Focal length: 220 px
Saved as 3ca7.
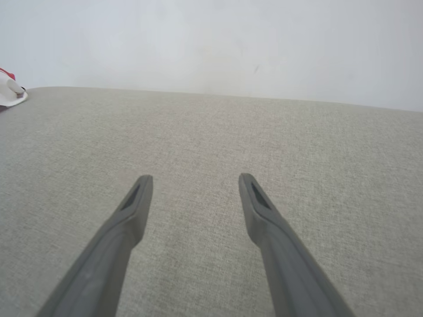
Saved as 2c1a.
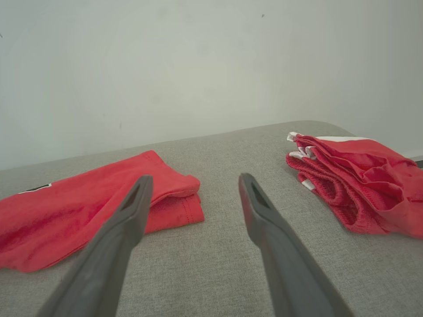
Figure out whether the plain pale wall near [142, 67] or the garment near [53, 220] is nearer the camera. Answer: The garment
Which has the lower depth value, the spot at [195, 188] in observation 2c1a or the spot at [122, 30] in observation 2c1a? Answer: The spot at [195, 188] in observation 2c1a
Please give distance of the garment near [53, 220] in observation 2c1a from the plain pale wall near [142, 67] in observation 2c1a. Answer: 16.6 inches
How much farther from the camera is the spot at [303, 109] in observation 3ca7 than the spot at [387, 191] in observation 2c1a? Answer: 4.0 inches
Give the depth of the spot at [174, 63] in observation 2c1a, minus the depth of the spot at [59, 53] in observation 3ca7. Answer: -4.0 inches
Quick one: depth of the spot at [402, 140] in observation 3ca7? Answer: 9.0 inches
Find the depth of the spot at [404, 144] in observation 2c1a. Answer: 29.0 inches
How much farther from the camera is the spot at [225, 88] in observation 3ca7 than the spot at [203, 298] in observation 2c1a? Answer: 14.3 inches
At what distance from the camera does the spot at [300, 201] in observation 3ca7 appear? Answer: 6.4 inches
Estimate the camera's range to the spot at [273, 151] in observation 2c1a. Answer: 14.1 inches
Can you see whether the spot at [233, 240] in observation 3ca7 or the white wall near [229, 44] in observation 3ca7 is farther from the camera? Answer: The white wall near [229, 44] in observation 3ca7
